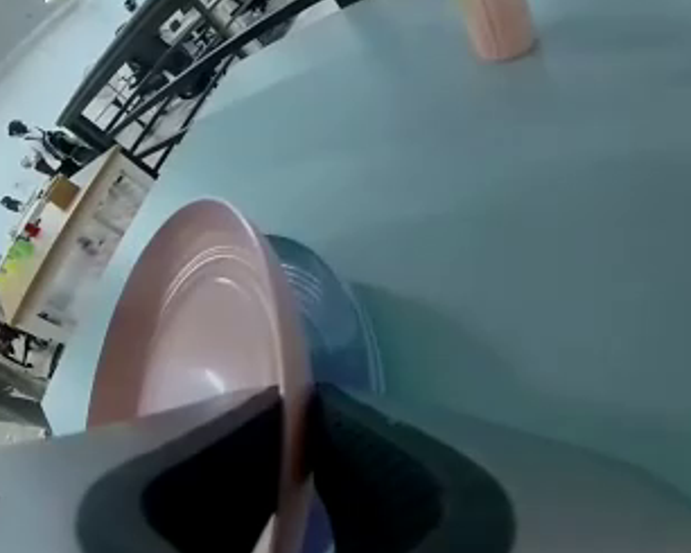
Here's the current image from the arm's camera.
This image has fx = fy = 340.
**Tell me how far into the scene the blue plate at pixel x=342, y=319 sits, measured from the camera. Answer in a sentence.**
The camera sees the blue plate at pixel x=342, y=319 at a depth of 20.8 cm.

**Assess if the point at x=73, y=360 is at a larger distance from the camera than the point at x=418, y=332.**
Yep.

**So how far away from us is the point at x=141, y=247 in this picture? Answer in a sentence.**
The depth of the point at x=141, y=247 is 46.3 cm.

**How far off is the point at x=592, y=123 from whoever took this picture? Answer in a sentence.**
Looking through the camera, the point at x=592, y=123 is about 19.4 cm away.

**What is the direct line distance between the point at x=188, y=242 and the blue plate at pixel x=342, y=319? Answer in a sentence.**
The distance separating the point at x=188, y=242 and the blue plate at pixel x=342, y=319 is roughly 10.2 cm.

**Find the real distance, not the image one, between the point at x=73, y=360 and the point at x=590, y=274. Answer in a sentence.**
The vector from the point at x=73, y=360 to the point at x=590, y=274 has a length of 60.8 cm.

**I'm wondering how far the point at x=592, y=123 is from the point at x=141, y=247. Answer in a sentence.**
From the point at x=141, y=247 to the point at x=592, y=123 it is 55.5 cm.

